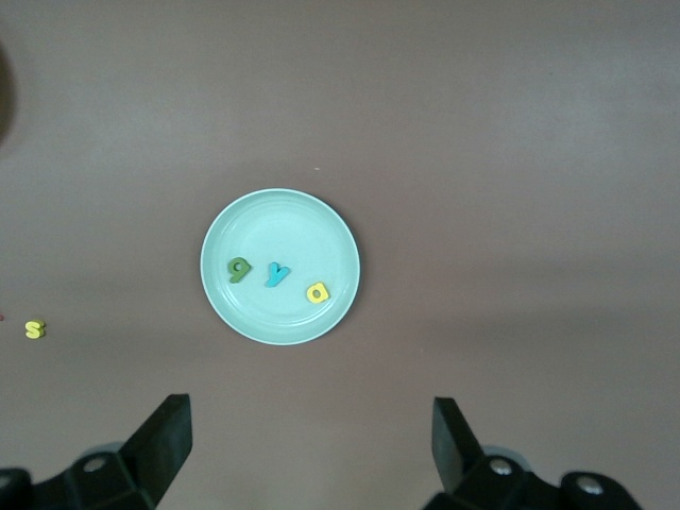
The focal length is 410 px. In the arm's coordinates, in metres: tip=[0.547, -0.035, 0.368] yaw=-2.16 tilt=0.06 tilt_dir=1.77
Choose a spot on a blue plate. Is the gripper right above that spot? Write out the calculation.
Blue plate: pixel (287, 228)
Going straight down, the gripper lands at: (342, 259)
Offset right in the picture ≈ -0.069 m
Offset up in the picture ≈ 0.039 m
Picture right, in the arm's axes = (cos(yaw), sin(yaw)) = (cos(-2.16), sin(-2.16)) = (-0.556, -0.831)
Picture up, in the arm's axes = (-sin(yaw), cos(yaw)) = (0.831, -0.556)
Move = offset right × picture right + offset up × picture up = -0.069 × (-0.556, -0.831) + 0.039 × (0.831, -0.556) = (0.071, 0.036) m
New position = tip + move = (0.547, -0.035) + (0.071, 0.036) = (0.618, 0.001) m
Distance to move = √(0.071² + 0.036²) = 0.080 m
Lined up (within 0.02 m)? 0.080 ≥ 0.02, so no
